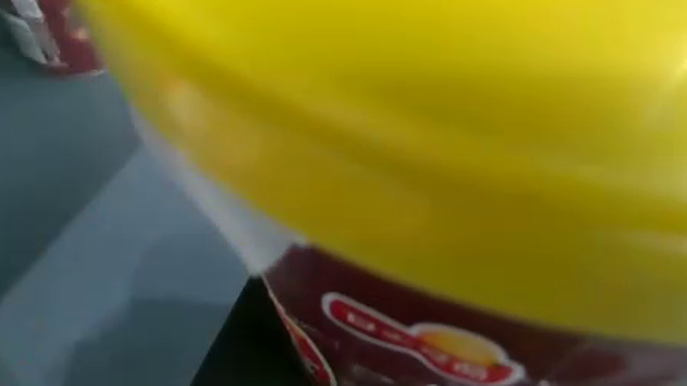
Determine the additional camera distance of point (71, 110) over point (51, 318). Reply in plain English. by 74 mm
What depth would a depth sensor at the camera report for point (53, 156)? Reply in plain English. Point (53, 156) sits about 294 mm away.
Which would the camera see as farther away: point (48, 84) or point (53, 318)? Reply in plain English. Probably point (48, 84).
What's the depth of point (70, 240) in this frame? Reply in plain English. It's 266 mm away.
